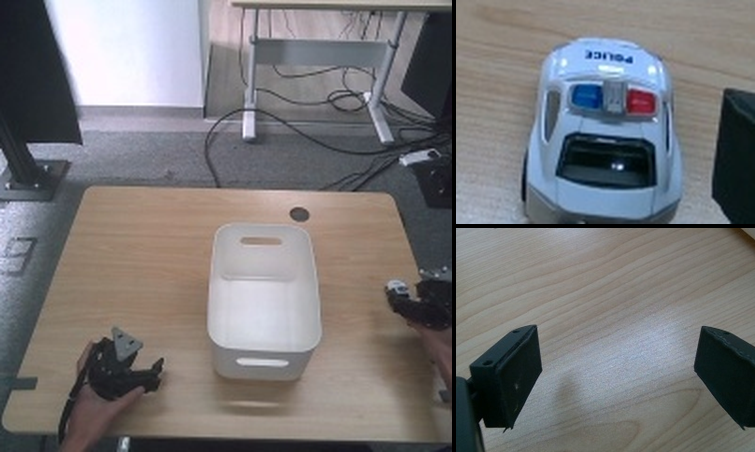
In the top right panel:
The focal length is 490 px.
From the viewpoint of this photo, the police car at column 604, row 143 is 12.4 cm away.
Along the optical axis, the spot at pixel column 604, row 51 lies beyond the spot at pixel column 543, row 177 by 3.1 cm.
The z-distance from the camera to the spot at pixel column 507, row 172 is 14.9 cm.
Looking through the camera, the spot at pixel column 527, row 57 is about 17.1 cm away.
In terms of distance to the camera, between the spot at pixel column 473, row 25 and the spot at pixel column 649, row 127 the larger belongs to the spot at pixel column 473, row 25.
